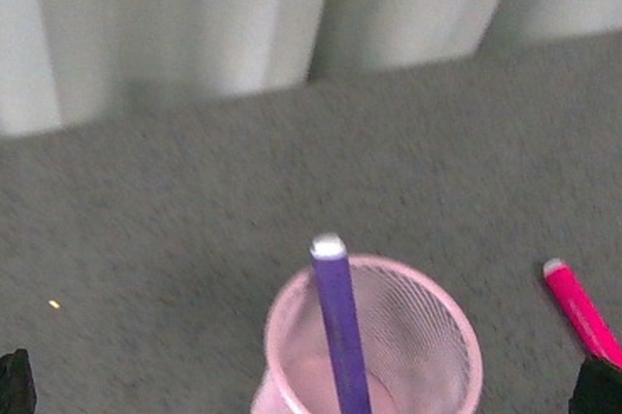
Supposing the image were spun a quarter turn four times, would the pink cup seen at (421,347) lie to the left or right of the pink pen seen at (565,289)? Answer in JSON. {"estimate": "left"}
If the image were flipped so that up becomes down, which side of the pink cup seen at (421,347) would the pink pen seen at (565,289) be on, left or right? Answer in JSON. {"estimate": "right"}
